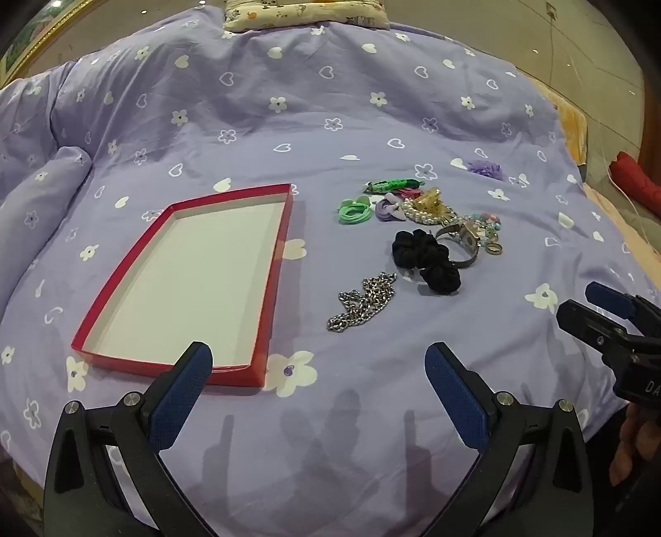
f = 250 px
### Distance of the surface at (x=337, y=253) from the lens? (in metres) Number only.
0.270

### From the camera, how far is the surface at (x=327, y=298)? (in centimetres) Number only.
22.1

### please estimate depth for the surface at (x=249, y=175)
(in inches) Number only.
17.4

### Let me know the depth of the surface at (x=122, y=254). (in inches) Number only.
11.9

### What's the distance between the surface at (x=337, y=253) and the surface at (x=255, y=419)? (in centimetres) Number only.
18.3

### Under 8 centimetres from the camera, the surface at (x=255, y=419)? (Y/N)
N

